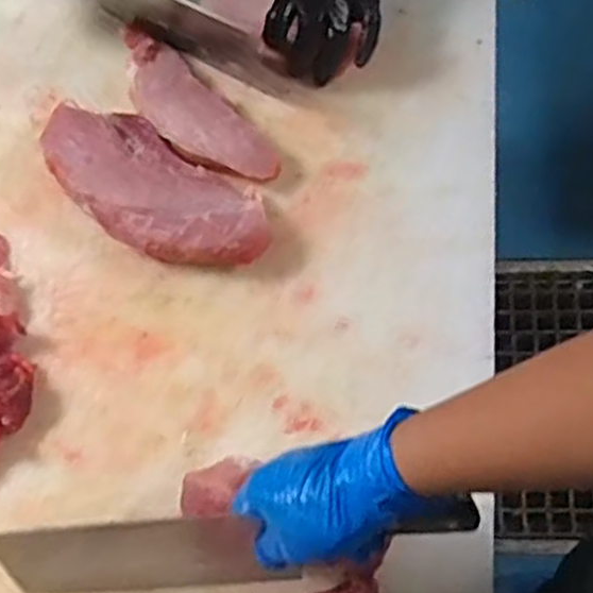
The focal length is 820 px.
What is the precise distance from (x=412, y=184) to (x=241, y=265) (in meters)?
0.152

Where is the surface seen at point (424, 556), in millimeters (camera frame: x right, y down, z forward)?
(89, 180, 561)

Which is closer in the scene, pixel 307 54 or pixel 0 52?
pixel 307 54

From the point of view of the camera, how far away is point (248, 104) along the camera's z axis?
717mm

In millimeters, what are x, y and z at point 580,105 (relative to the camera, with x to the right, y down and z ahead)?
(472, -316, 1333)

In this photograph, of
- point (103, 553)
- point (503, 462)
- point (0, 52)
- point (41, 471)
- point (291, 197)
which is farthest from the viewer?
point (0, 52)

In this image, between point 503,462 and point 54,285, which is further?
point 54,285

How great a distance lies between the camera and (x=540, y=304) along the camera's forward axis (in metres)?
1.387

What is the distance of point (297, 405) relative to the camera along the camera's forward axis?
603 millimetres

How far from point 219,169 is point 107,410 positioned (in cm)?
20.8

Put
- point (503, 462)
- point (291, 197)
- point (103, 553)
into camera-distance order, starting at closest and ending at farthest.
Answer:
point (503, 462)
point (103, 553)
point (291, 197)

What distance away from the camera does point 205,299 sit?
64.1cm

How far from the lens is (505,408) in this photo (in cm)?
38.6

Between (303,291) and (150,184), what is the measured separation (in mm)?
145

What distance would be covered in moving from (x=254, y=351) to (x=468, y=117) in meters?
0.264

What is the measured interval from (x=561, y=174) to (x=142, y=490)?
100.4 cm

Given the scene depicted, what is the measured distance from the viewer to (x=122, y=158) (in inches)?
26.15

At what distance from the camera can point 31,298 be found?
0.664 metres

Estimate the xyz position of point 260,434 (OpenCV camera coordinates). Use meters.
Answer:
(-0.025, 0.100, 0.597)

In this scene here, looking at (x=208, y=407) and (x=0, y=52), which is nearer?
(x=208, y=407)

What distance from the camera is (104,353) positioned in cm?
63.6

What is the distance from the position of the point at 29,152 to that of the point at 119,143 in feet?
0.295

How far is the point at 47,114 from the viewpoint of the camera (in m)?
0.728
